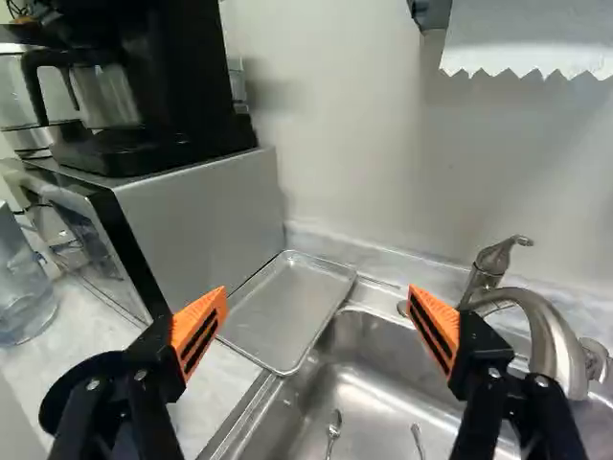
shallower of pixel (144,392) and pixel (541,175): pixel (144,392)
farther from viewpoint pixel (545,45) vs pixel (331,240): pixel (331,240)
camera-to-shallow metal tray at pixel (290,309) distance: 21 in
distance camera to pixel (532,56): 8 in
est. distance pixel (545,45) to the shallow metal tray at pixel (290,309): 22 in
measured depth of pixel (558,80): 13 in
